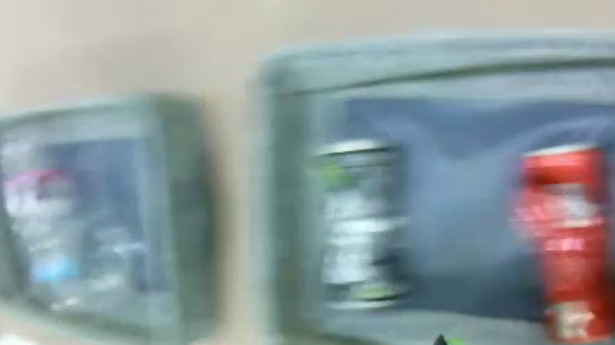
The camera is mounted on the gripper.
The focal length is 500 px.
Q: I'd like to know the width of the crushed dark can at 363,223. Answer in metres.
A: 0.062 metres.
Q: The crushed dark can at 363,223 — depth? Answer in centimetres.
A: 37.2 centimetres.
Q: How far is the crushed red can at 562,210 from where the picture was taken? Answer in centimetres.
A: 29.1 centimetres.
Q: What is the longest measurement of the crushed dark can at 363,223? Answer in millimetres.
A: 127 millimetres.
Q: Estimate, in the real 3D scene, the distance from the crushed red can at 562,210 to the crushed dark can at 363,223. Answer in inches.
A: 5.7 inches.
